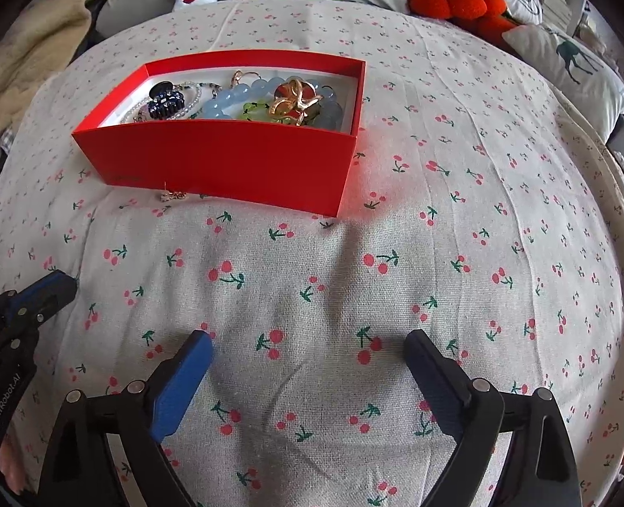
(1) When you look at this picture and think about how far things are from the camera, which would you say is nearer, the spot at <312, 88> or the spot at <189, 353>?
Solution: the spot at <189, 353>
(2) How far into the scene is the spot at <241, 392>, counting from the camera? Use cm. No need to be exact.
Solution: 10 cm
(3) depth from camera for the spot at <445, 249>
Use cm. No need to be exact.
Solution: 13 cm
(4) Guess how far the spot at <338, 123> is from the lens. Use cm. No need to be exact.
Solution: 12 cm
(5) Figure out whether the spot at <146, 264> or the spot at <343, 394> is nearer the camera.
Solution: the spot at <343, 394>
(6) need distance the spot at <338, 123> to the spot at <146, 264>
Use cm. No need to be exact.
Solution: 13 cm
